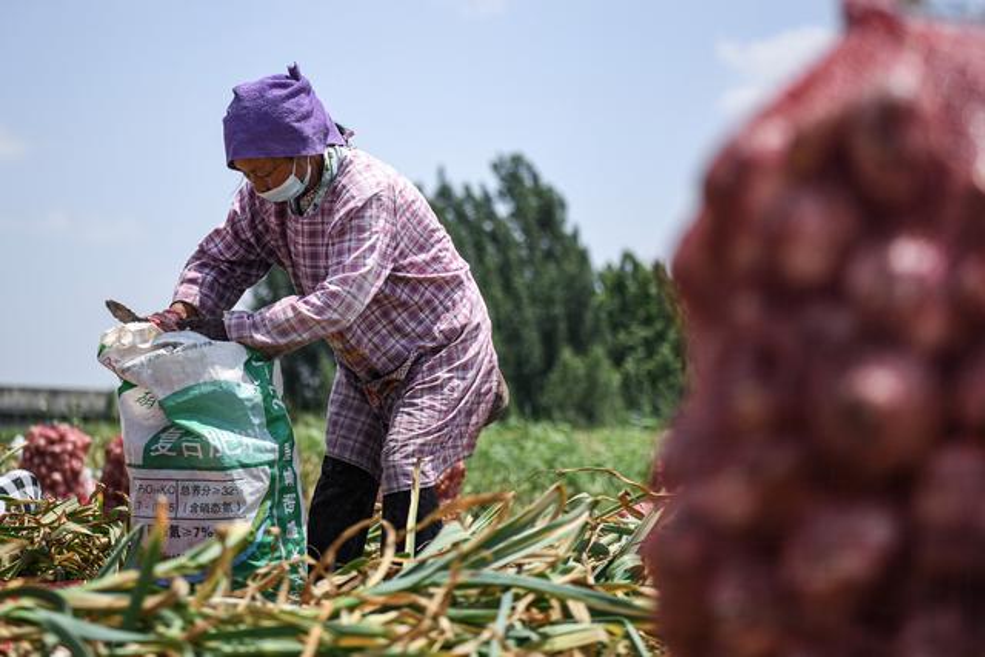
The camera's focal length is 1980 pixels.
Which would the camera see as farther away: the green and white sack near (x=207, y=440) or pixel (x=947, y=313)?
The green and white sack near (x=207, y=440).
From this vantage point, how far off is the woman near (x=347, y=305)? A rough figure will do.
4.5 m.
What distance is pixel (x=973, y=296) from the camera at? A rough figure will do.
2.5 m.
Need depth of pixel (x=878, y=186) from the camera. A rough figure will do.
2.6 m.
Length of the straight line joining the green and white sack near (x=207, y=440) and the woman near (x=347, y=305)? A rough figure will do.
0.5 m.
